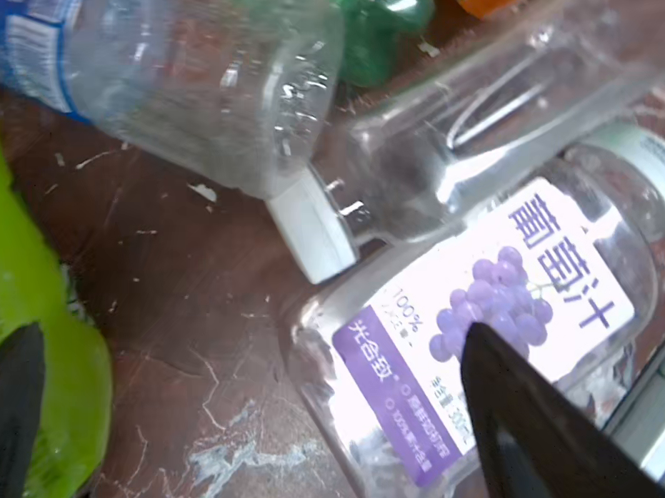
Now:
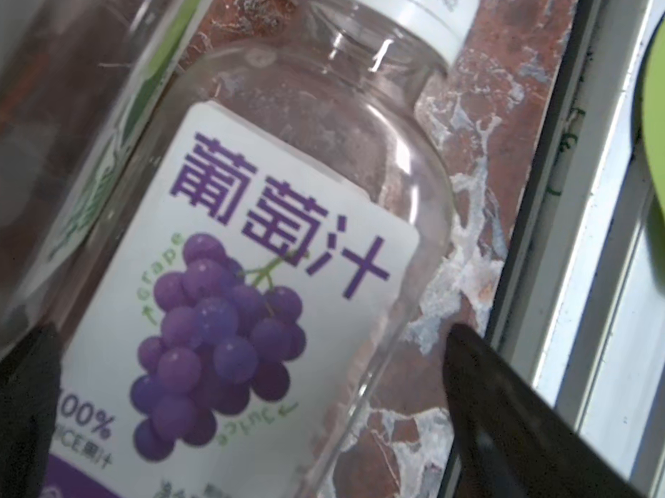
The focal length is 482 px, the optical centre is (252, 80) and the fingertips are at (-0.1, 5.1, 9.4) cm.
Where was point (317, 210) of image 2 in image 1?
[584, 269]
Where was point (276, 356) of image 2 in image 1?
[526, 338]
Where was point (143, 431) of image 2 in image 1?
[436, 339]
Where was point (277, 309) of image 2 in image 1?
[537, 311]
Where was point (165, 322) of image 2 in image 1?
[472, 285]
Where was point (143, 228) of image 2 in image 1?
[489, 226]
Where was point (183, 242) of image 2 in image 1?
[501, 247]
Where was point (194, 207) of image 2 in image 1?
[516, 231]
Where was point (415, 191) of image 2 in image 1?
[638, 288]
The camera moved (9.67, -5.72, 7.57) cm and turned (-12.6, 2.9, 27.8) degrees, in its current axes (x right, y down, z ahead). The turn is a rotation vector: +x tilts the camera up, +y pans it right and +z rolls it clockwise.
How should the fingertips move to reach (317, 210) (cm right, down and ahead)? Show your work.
Match in image 1: (584, 269)
Lens distortion: small
With the camera's turn undone = (584, 269) rotated by (12.6, -2.9, -27.8) degrees = (565, -3)
Disparity in x = 565 - 317 = 248 px
Pixels from centre = 565 - 252 = 313 px
Depth = (focal length * move right - pixels from centre * move ahead) / disparity = (482 * 9.67 - 313 * 7.57) / 248 = (4660.94 - 2369.41) / 248 = 2291.53 / 248 = 9.2 cm
Right of the camera ≈ 1.3 cm
Down from the camera ≈ 2.3 cm
Offset = (right, down, depth) - fingertips = (1.3, 2.3, 9.2) - (-0.1, 5.1, 9.4) = (1.4, -2.8, -0.2) cm
Between the fingers? no
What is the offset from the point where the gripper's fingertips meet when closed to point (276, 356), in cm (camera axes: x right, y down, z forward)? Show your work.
Match in image 1: (526, 338)
Lens distortion: small
With the camera's turn undone = (526, 338) rotated by (12.6, -2.9, -27.8) degrees = (538, 79)
Disparity in y = 79 - 356 = -277 px
Pixels from centre = 79 - 80 = -1 px
Depth = (focal length * move down - pixels from centre * move ahead) / disparity = (482 * (-5.72) - (-1) * 7.57) / (-277) = (-2757.04 - (-7.57)) / (-277) = -2749.47 / (-277) = 9.9 cm
Right of the camera ≈ 0.5 cm
Down from the camera ≈ 5.3 cm
Offset = (right, down, depth) - fingertips = (0.5, 5.3, 9.9) - (-0.1, 5.1, 9.4) = (0.6, 0.2, 0.5) cm
Between the fingers? yes
